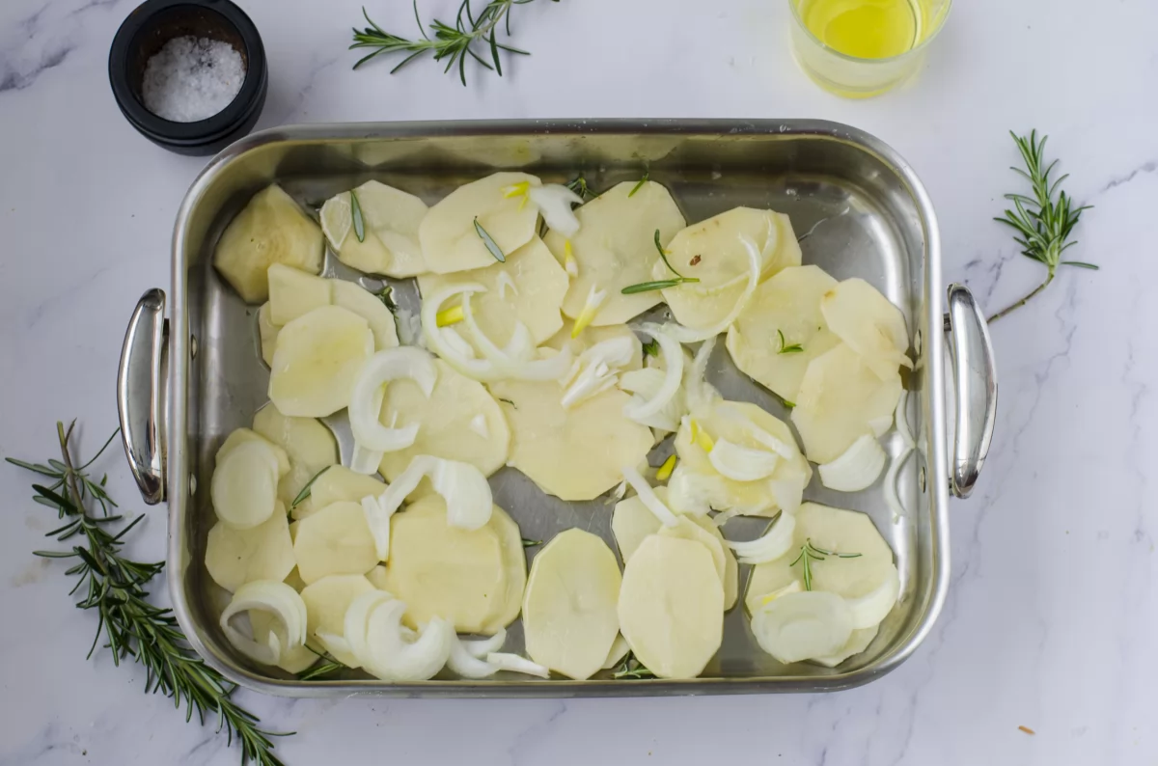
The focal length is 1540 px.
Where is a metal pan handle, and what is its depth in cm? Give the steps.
Pixel: (971, 387)
Edge pixels: (966, 287), (968, 495)
Apparent span = sqrt((968 - 966)^2 + (495 - 287)^2) = 208 px
True span: about 9.3 cm
Depth = focal length * true span / apparent span = 1540 * 9.3 / 208 = 68.9 cm
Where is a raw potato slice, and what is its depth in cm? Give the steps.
Pixel: (571, 439)
Edge pixels: (491, 391), (638, 463)
Apparent span = sqrt((638 - 491)^2 + (463 - 391)^2) = 164 px
True span: about 7.6 cm
Depth = focal length * true span / apparent span = 1540 * 7.6 / 164 = 71.4 cm
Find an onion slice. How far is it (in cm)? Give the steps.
Pixel: (803, 625)
Edge pixels: (753, 632), (851, 619)
Apparent span = sqrt((851 - 753)^2 + (632 - 619)^2) = 99 px
True span: about 4.5 cm
Depth = focal length * true span / apparent span = 1540 * 4.5 / 99 = 70.0 cm
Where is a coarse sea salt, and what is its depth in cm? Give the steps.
Pixel: (192, 79)
Edge pixels: (141, 95), (242, 62)
Apparent span = sqrt((242 - 141)^2 + (95 - 62)^2) = 106 px
True span: about 5.0 cm
Depth = focal length * true span / apparent span = 1540 * 5.0 / 106 = 72.6 cm
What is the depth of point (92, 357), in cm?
73.7
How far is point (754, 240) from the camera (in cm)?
72.6
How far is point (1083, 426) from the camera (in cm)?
74.6
